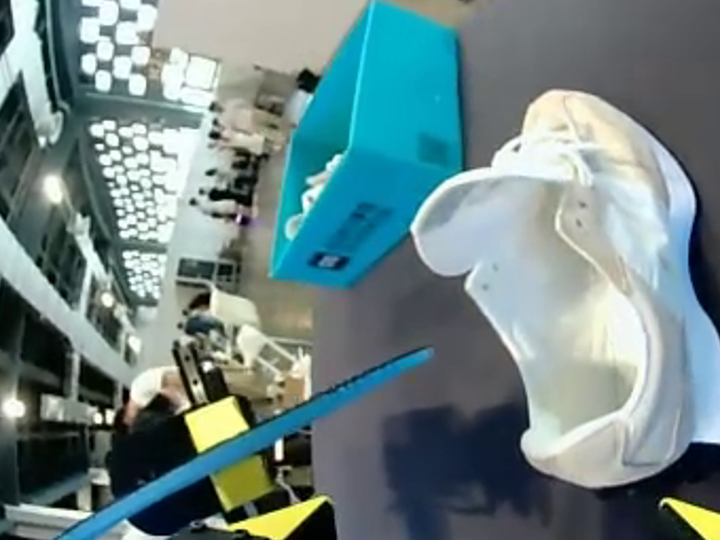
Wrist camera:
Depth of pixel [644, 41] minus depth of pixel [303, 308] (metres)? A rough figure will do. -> -3.9 m
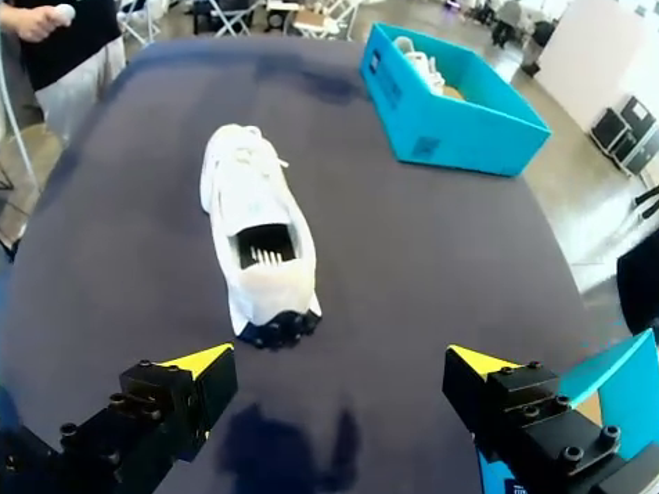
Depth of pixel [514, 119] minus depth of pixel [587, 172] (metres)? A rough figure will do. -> -2.2 m
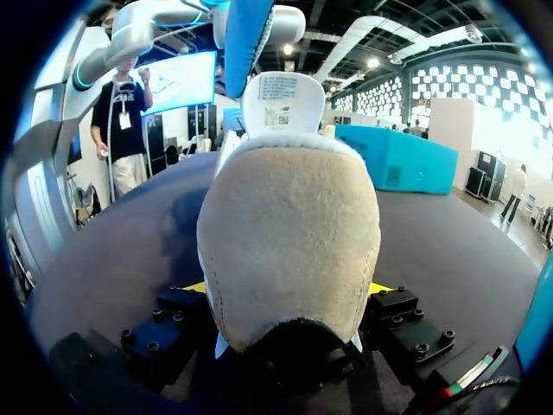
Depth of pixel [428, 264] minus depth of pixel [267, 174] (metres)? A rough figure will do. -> 0.1 m
